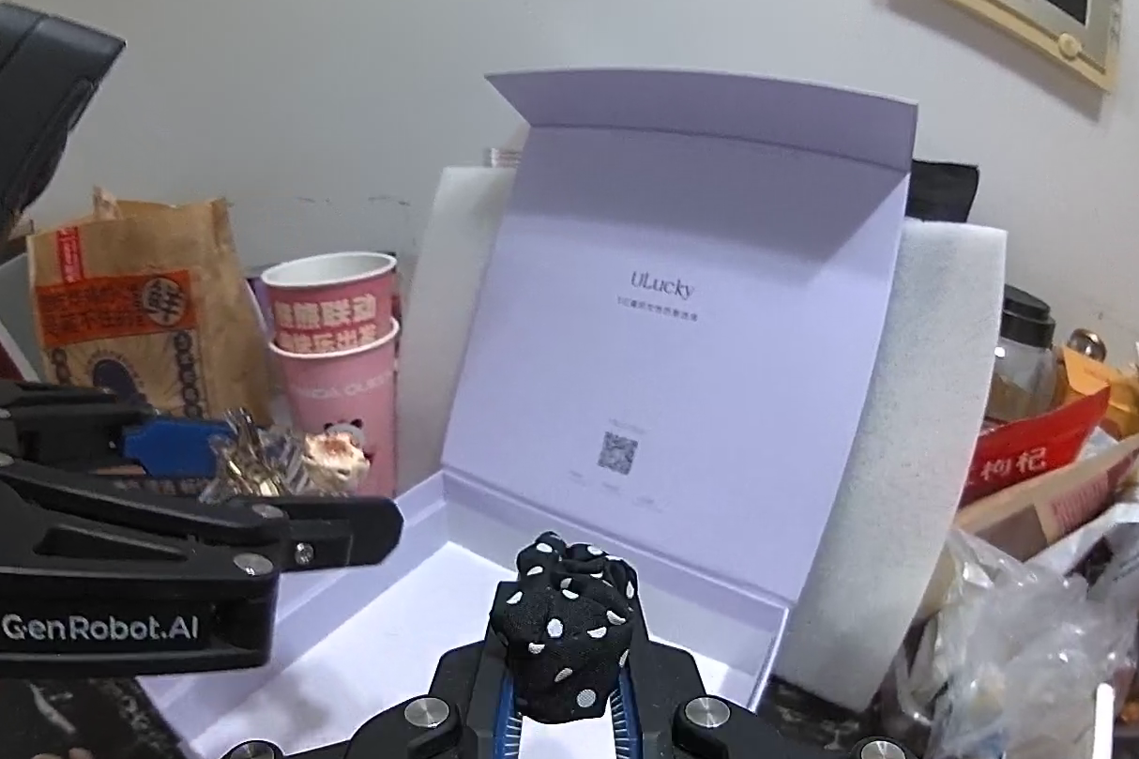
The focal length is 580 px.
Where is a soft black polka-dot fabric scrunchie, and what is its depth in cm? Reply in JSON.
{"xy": [569, 609], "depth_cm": 10.2}
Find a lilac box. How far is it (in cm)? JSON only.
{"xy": [669, 359], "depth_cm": 28.6}
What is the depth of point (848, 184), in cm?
24.0
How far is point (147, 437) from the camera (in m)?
0.14
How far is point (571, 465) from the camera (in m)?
0.32
